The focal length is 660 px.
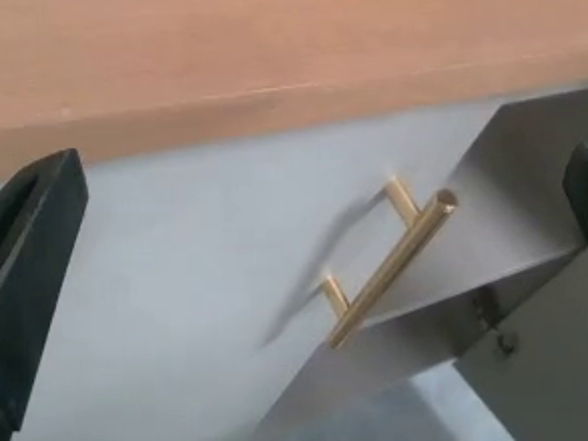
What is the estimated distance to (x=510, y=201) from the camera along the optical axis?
2.463 feet

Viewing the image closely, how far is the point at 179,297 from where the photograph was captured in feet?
0.988

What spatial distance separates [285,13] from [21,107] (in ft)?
0.259

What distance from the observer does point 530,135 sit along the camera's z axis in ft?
2.507

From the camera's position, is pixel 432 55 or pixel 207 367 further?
pixel 207 367

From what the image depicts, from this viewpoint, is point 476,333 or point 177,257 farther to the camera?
point 476,333

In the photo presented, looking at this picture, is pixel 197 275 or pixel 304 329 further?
pixel 304 329

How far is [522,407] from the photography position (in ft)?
2.832

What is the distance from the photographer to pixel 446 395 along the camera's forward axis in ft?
3.405

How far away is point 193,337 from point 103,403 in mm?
78

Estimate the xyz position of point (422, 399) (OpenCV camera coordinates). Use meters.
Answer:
(0.197, 0.275, 1.019)

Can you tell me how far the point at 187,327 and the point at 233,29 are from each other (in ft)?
0.676

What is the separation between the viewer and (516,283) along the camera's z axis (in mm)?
822

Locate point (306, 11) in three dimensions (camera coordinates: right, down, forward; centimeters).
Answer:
(0.3, -5.8, 17.9)

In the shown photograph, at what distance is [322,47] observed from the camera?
6.69 inches

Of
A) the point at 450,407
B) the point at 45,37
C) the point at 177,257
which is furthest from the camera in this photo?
the point at 450,407

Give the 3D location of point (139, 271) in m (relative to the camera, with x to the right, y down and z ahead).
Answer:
(-0.062, 0.020, 0.264)

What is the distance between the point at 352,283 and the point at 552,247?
0.412 metres

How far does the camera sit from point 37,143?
0.424 ft

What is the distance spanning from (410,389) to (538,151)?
44.3cm

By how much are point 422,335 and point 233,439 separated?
0.389 metres

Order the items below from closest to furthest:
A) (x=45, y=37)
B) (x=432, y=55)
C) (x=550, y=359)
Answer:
1. (x=45, y=37)
2. (x=432, y=55)
3. (x=550, y=359)

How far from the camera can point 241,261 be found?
303 millimetres
